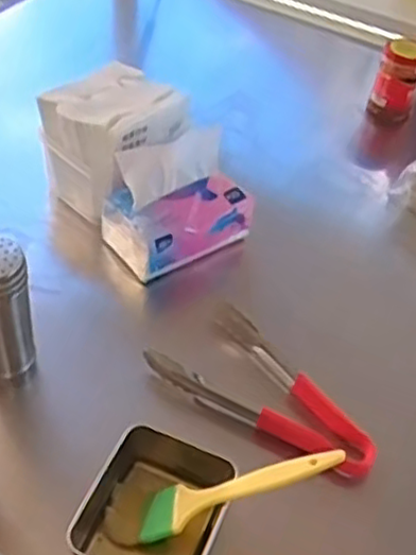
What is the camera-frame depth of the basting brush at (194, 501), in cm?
58.9
